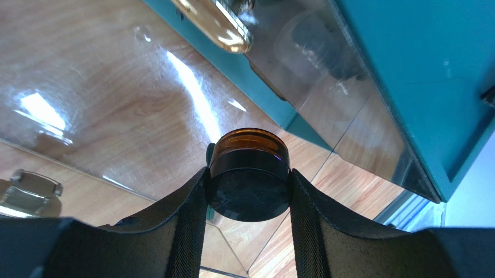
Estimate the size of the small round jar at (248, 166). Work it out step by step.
Physical size ≈ 5.3 cm
Endpoints: (247, 221), (249, 128)
Size in the image = √((249 − 247)² + (221 − 128)²) = 93 px
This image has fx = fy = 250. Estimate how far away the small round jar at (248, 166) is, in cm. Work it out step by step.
Depth = focal length × physical size / size in the image = 250 × 5.3 / 93 = 14.2 cm
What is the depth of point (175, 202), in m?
0.092
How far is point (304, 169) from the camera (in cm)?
31.6
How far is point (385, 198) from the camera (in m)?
0.450
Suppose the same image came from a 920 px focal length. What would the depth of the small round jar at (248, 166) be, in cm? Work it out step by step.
Depth = focal length × physical size / size in the image = 920 × 5.3 / 93 = 52.4 cm
